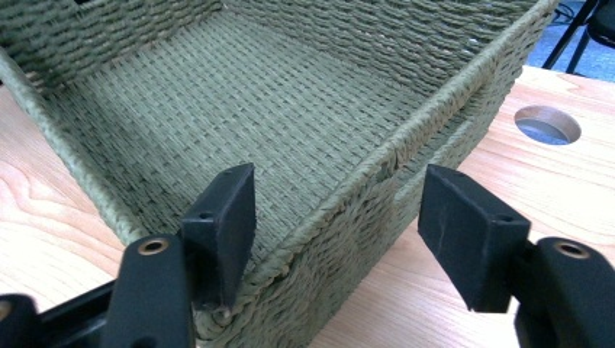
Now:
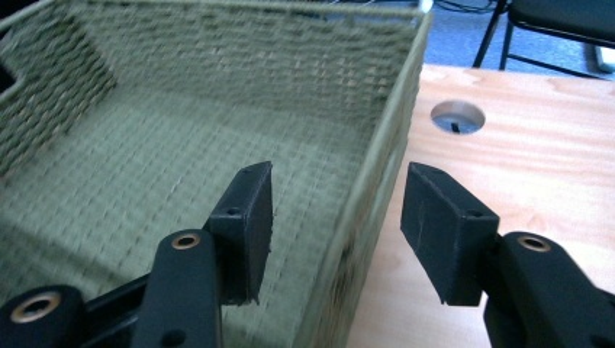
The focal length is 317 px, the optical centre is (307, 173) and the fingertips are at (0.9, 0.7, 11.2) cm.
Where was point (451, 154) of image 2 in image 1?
[536, 164]
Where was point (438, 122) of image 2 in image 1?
[521, 127]
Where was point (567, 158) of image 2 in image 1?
out of view
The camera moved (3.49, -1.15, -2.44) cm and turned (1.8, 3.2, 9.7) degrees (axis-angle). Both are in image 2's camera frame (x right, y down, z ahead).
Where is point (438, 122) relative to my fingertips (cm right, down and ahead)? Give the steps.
Match in image 1: (521, 127)
Lens distortion: small
Corrected for the turn = (521, 127) rotated by (-1.8, -3.2, -9.7) degrees = (486, 106)
Shift in x = 486 - 438 = 48 px
Pixels from centre = 486 - 307 = 179 px
Depth = (focal length · move right - pixels from centre · move ahead) / shift = (317 · 3.49 - 179 · (-2.44)) / 48 = (1106.33 - (-436.76)) / 48 = 1543.09 / 48 = 32.1 cm
Right of the camera ≈ 13.4 cm
Down from the camera ≈ -5.3 cm
Offset = (right, down, depth) - fingertips = (13.4, -5.3, 32.1) - (0.9, 0.7, 11.2) = (12.5, -6.0, 20.9) cm
Between the fingers? no
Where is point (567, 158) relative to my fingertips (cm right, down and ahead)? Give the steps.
Match in image 1: out of view, so can't triangulate
Depth ≈ 25.9 cm
Right of the camera ≈ 21.6 cm
Down from the camera ≈ -1.2 cm
Offset = (right, down, depth) - fingertips = (21.6, -1.2, 25.9) - (0.9, 0.7, 11.2) = (20.7, -1.9, 14.7) cm
Between the fingers? no
